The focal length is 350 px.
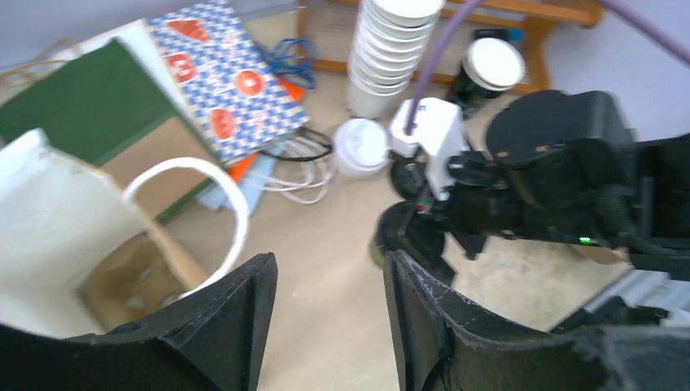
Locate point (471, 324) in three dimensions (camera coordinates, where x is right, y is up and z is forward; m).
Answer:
(0.025, -0.026, 0.073)

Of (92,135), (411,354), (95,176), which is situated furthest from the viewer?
(92,135)

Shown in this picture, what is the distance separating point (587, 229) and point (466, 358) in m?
0.220

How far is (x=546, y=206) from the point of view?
0.225 metres

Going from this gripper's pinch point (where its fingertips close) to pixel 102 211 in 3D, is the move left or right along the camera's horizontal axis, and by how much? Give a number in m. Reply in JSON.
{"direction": "left", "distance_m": 0.228}

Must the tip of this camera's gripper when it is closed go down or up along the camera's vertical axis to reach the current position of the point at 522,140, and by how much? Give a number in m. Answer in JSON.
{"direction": "up", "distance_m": 0.059}

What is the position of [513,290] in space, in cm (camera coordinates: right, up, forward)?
(26.2, -14.6, 55.6)

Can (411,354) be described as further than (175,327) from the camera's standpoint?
Yes

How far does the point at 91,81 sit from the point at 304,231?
0.370 meters

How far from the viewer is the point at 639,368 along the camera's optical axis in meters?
0.031

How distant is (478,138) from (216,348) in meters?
0.635

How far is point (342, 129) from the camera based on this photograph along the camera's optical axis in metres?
0.534

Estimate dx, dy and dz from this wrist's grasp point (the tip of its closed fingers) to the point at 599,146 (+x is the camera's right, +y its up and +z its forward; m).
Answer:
(0.136, 0.052, 0.031)

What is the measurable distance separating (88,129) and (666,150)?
618mm

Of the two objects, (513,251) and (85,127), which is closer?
(85,127)

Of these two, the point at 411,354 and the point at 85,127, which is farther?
the point at 85,127

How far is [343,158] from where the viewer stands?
52.8 centimetres

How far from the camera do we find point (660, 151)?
216 millimetres

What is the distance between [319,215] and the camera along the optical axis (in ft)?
1.742

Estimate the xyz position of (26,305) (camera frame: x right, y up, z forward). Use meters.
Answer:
(-0.281, -0.092, 0.300)

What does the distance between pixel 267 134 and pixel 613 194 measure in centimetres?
42.7

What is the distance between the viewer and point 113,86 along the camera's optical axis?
1.616 feet

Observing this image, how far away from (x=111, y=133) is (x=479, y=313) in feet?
1.796

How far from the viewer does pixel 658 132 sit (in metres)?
0.604

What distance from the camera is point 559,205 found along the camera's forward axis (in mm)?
220

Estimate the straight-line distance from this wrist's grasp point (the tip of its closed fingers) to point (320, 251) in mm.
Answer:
371

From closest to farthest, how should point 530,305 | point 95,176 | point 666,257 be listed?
point 666,257 → point 95,176 → point 530,305
